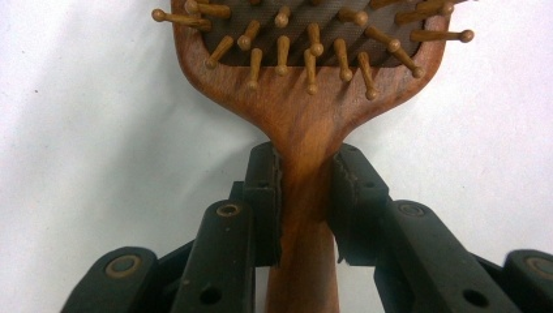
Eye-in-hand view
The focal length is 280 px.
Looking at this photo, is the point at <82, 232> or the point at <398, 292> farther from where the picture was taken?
The point at <82, 232>
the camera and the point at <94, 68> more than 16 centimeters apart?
No
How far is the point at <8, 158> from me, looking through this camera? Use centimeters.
11 centimeters
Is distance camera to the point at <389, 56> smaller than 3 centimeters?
No
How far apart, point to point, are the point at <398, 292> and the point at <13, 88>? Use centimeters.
14 centimeters
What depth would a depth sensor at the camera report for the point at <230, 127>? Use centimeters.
10 centimeters
